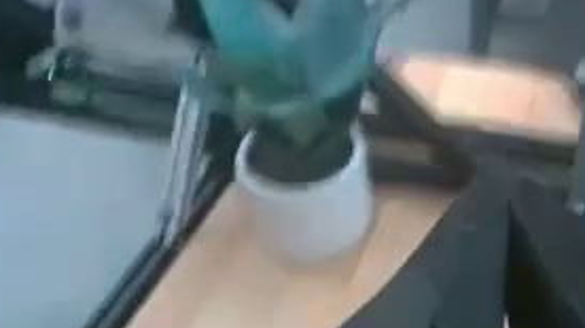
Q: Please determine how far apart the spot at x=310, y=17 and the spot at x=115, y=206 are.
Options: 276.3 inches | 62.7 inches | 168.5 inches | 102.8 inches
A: 62.7 inches
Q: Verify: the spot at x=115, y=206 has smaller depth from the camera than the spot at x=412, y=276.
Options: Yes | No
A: No
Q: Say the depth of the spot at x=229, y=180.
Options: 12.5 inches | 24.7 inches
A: 24.7 inches
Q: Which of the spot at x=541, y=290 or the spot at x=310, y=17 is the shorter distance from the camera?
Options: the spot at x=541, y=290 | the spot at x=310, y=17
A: the spot at x=541, y=290
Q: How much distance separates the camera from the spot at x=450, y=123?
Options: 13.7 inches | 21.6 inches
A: 21.6 inches
